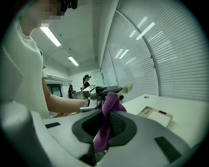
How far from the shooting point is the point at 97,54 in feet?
11.27

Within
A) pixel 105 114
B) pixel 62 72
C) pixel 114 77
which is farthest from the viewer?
pixel 62 72

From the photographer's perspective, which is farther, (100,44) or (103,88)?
(100,44)

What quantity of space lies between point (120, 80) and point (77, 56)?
3.56 meters

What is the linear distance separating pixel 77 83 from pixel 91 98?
466.1cm

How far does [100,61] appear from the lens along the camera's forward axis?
311.5cm

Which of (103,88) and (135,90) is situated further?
(135,90)

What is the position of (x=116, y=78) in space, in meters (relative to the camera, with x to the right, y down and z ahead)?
(0.353, -0.175, 1.437)

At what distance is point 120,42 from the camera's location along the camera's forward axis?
2.569ft

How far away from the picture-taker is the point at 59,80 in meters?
2.78

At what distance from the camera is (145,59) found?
45.4cm

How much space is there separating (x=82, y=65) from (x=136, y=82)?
4.75 meters

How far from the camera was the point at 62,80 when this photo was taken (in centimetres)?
293.5

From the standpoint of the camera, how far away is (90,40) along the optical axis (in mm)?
2039

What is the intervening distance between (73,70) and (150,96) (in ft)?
17.30

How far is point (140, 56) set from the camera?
50.7 cm

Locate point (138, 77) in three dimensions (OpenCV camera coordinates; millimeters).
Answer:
(496, -102, 647)
